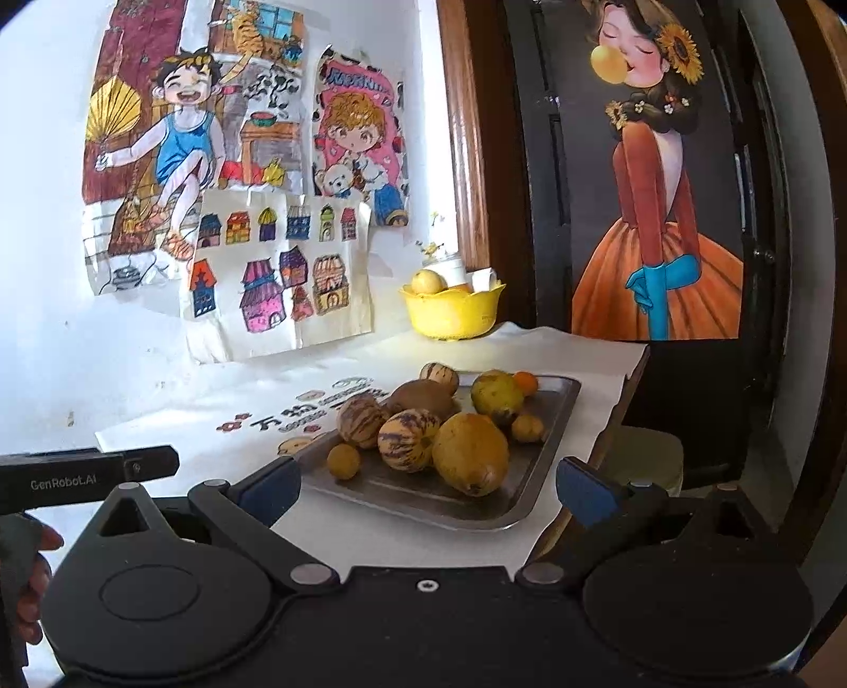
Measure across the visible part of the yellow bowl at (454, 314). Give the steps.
Physical size ≈ 16.5 cm
Edges: (408, 313), (496, 311)
Size in the image = √((496 − 408)² + (313 − 311)²) = 88 px
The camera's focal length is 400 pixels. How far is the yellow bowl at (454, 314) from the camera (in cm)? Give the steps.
Depth = focal length × physical size ÷ size in the image = 400 × 16.5 ÷ 88 = 75.0 cm
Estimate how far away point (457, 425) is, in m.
0.27
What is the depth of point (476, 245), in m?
0.82
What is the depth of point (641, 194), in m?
0.88
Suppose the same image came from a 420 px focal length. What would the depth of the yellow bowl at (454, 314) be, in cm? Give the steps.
Depth = focal length × physical size ÷ size in the image = 420 × 16.5 ÷ 88 = 78.8 cm
